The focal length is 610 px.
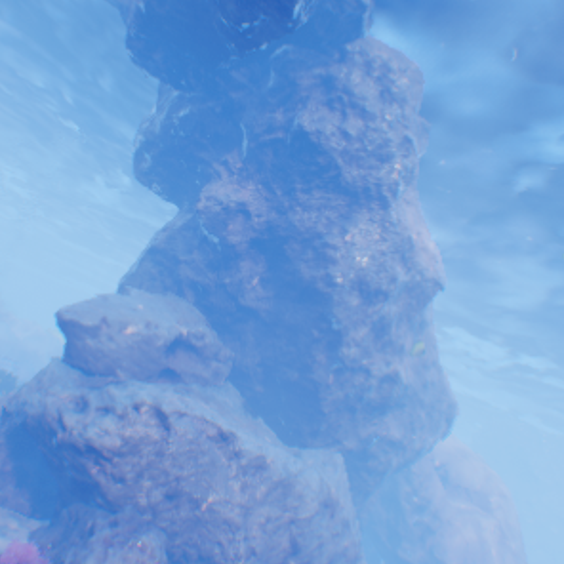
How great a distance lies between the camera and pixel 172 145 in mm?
15038

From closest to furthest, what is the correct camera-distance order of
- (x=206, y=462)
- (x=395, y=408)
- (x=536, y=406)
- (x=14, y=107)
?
(x=206, y=462)
(x=395, y=408)
(x=14, y=107)
(x=536, y=406)

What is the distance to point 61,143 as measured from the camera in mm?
30052

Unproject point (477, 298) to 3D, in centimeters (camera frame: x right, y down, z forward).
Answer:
(856, 51, 2827)

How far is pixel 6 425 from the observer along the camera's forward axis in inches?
478

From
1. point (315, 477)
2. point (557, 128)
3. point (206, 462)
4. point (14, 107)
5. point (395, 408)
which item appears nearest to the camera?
point (206, 462)

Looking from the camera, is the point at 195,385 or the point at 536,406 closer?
the point at 195,385

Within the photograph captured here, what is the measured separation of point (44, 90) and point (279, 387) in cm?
1723

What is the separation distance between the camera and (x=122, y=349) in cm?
1294

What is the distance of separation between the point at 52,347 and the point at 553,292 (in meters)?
23.5

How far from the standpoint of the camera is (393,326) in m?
15.1

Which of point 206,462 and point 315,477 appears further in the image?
point 315,477

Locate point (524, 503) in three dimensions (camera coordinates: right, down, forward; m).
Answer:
(16.72, 15.09, 46.73)

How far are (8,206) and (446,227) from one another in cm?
4106

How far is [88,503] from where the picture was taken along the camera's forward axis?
11.2 metres

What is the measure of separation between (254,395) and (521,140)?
31.2 feet

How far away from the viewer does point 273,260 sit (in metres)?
14.5

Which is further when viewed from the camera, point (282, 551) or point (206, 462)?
point (282, 551)

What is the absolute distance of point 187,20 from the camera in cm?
1159

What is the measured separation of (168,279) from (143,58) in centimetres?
545

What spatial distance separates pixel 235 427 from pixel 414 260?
5.95 metres

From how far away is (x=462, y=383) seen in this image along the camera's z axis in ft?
149

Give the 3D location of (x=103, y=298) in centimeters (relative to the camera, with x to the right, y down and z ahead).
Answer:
(-399, 30, 1339)
